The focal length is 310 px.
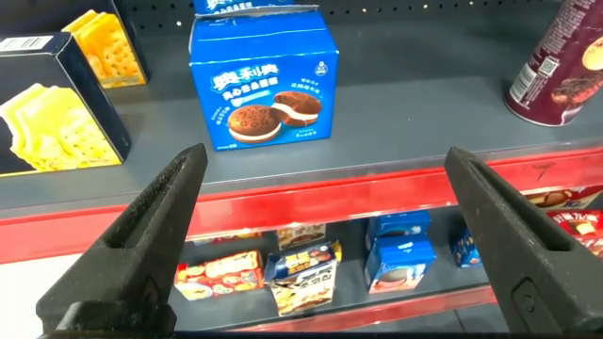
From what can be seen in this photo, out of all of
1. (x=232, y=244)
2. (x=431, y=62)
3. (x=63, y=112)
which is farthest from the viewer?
(x=232, y=244)

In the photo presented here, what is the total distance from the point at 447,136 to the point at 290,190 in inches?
6.39

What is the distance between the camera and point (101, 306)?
63mm

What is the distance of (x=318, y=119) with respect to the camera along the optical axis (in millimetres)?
275

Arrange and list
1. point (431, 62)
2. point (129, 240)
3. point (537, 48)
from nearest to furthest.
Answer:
point (129, 240) < point (537, 48) < point (431, 62)

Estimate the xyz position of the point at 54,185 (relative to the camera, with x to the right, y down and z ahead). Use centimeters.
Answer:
(-20.9, 1.1, 25.8)

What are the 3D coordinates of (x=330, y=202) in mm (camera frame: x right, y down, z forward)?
(25, 27, 275)

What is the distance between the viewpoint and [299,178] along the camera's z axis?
0.266 metres

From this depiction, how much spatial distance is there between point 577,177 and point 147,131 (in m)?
0.429

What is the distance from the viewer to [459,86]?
1.165 ft

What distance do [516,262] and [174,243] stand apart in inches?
3.86

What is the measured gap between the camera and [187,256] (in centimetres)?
61.5

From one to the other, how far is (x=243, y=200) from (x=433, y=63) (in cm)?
29.7

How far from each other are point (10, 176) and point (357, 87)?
0.342 m

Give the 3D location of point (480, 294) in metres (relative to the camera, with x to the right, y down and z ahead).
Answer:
(0.362, 0.245, 0.617)

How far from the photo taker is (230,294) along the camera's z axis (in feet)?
1.983

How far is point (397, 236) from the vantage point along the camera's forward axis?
21.69 inches

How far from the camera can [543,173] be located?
0.961 ft

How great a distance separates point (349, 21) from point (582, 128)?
319mm

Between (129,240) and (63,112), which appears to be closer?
(129,240)

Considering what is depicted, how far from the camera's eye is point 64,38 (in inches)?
8.53

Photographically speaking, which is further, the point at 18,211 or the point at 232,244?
the point at 232,244

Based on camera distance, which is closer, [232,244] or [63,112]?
[63,112]
